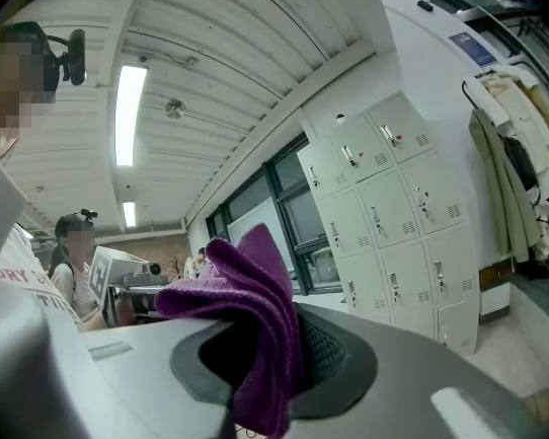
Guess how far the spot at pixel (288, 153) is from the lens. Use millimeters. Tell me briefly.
That's 2433 millimeters.

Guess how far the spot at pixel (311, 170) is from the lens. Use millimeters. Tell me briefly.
That's 1162 millimeters.

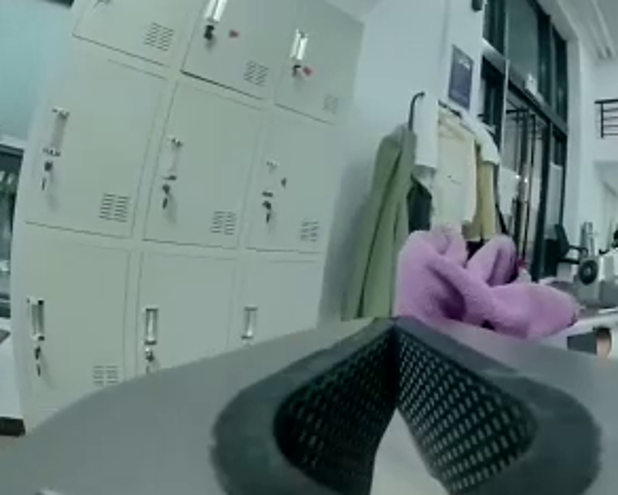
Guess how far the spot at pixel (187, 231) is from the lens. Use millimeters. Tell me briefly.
That's 933 millimeters.

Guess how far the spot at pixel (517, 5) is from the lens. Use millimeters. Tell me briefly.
That's 2893 millimeters.

